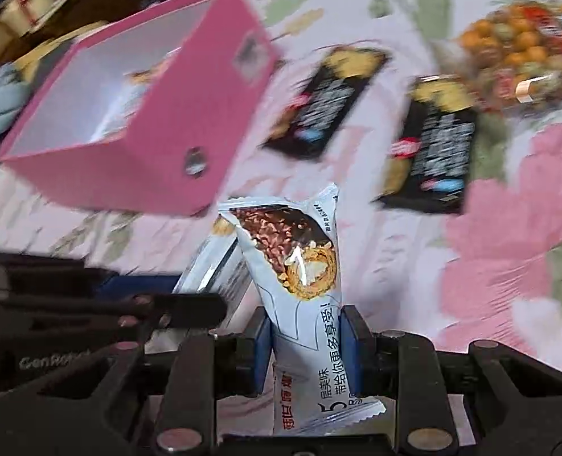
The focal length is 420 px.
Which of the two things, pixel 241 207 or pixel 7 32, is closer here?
pixel 241 207

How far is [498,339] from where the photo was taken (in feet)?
0.646

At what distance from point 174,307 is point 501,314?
16.6 cm

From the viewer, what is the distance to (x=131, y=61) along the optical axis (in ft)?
1.666

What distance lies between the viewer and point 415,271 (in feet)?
0.795

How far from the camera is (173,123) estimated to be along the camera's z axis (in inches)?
12.49

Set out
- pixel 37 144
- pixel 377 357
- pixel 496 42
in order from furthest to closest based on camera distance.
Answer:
1. pixel 37 144
2. pixel 496 42
3. pixel 377 357

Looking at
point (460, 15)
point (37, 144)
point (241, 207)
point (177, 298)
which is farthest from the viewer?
point (37, 144)

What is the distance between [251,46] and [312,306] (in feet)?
1.074

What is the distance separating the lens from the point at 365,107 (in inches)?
12.89

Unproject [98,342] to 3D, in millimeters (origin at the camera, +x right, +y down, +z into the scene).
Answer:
(-63, 39, 133)

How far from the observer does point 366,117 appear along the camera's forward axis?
0.321 meters

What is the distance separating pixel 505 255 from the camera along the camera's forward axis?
21.6 centimetres

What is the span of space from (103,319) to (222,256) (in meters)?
0.083

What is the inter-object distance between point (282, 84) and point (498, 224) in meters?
0.254

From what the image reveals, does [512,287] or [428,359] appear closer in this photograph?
[428,359]

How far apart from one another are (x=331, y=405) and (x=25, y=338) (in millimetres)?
102

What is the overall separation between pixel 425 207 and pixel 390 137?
0.073 metres

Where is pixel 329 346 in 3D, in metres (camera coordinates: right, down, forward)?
(0.015, 0.038, 0.131)

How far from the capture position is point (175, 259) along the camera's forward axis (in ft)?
1.154

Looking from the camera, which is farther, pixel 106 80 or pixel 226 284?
pixel 106 80

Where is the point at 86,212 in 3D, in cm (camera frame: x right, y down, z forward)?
(-23.2, -1.8, 46.9)

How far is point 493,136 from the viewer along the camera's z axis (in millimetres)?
256
